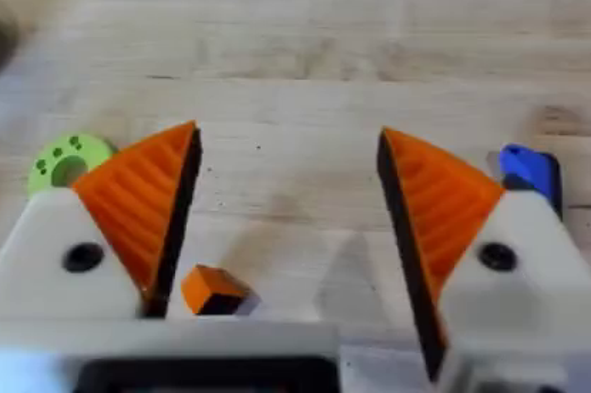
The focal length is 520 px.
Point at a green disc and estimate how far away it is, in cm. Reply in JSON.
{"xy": [77, 151], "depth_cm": 49.3}
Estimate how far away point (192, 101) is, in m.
0.509
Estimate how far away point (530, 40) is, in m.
0.461
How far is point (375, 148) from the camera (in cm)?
45.6
